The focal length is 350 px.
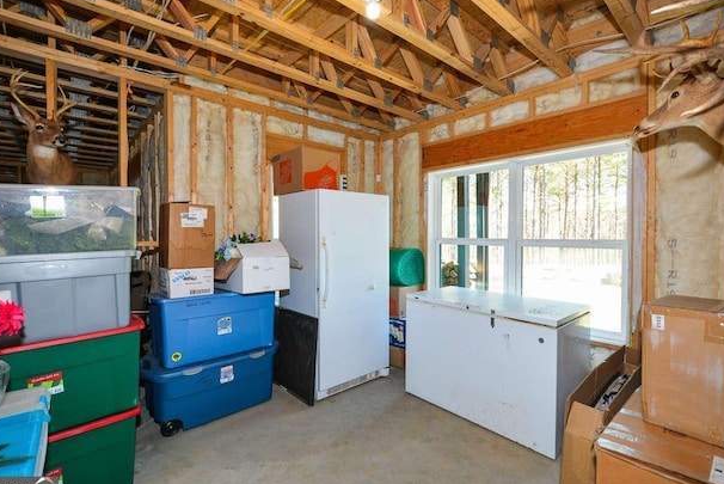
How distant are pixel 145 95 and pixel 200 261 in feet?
6.60

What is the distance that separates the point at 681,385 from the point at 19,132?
690cm

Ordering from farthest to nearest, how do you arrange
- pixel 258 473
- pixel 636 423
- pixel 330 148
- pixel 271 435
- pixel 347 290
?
pixel 330 148 > pixel 347 290 > pixel 271 435 > pixel 258 473 > pixel 636 423

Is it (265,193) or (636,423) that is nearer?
(636,423)

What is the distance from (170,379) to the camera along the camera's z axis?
2502 millimetres

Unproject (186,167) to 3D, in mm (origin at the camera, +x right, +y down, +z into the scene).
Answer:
(-1638, -691, 3300)

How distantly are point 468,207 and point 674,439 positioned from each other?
274cm

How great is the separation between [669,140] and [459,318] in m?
1.98

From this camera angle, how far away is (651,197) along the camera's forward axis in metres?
2.59

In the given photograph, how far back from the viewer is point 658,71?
7.98ft

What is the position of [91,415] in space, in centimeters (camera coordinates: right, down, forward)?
(-148, 95, 191)

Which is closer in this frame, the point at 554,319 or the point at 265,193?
the point at 554,319

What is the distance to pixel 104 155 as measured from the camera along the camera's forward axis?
6.26 m

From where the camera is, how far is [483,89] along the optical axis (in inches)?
142

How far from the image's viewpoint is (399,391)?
3255mm

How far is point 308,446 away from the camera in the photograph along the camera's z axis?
2420 mm

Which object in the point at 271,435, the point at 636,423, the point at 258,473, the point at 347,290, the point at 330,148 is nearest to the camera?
the point at 636,423

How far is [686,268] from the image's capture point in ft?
8.06

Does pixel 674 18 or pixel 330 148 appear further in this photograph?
pixel 330 148

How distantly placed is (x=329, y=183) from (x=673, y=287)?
9.83ft

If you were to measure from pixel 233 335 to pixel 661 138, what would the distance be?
11.8 ft

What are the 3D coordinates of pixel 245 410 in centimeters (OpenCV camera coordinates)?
(-97, 141, 292)

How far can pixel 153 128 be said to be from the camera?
3725mm
